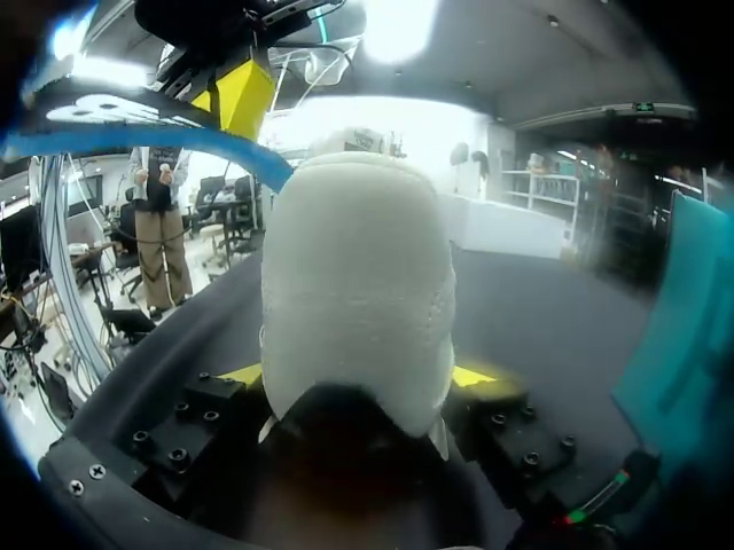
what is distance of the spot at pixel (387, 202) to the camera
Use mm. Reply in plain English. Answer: Judging by eye, the spot at pixel (387, 202) is 62 millimetres from the camera.
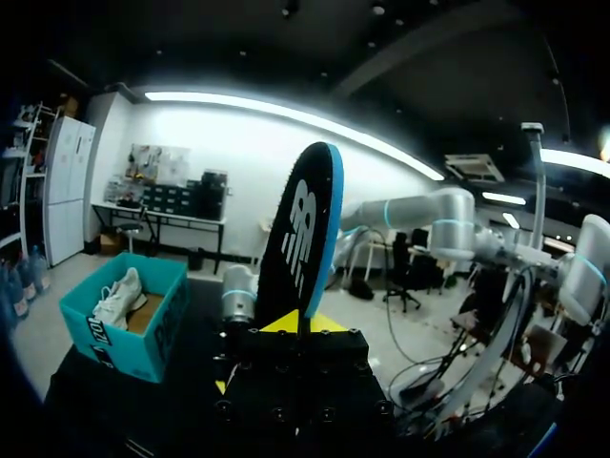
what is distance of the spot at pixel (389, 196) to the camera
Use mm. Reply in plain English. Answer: Judging by eye, the spot at pixel (389, 196) is 3727 millimetres from the camera.
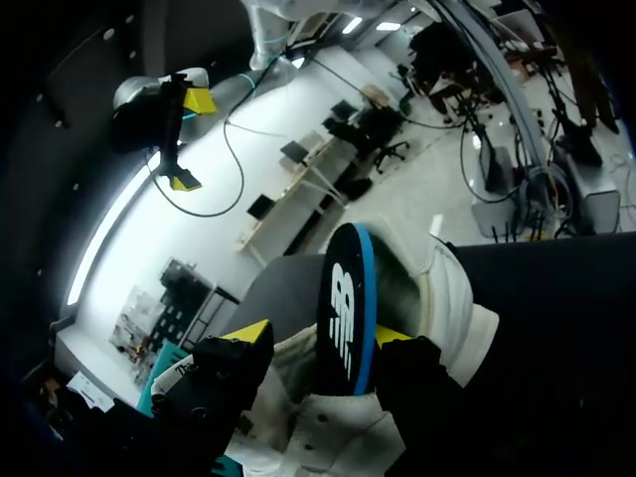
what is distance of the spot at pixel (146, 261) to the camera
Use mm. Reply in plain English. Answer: Judging by eye, the spot at pixel (146, 261) is 2122 millimetres from the camera.
